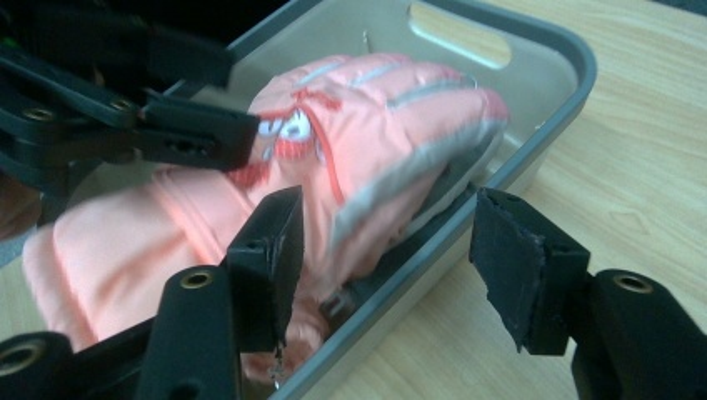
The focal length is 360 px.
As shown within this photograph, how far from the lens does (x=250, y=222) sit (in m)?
0.082

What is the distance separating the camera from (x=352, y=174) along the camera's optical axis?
0.466ft

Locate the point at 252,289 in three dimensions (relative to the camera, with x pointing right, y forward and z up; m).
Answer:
(-0.020, 0.073, -0.018)

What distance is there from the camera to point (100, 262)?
4.90 inches

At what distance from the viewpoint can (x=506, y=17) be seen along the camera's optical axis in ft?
0.646

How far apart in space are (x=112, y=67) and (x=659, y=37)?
0.371 m

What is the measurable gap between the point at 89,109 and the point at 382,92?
106 mm

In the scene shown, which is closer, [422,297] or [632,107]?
[422,297]

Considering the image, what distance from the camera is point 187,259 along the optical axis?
128 millimetres

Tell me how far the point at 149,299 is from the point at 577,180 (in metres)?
0.246

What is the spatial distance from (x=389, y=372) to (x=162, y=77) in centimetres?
20.0

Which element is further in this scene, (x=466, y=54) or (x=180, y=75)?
(x=466, y=54)

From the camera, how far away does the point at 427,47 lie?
259 millimetres

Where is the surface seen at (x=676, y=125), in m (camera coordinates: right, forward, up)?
(0.215, 0.238, 0.050)

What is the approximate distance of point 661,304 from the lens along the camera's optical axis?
63mm

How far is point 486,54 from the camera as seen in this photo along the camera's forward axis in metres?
0.233

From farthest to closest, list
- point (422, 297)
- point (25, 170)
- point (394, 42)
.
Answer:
1. point (394, 42)
2. point (422, 297)
3. point (25, 170)

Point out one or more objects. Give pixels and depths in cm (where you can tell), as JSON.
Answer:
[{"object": "tray", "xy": [534, 125]}, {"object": "glove", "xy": [334, 159], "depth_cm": 14.2}]
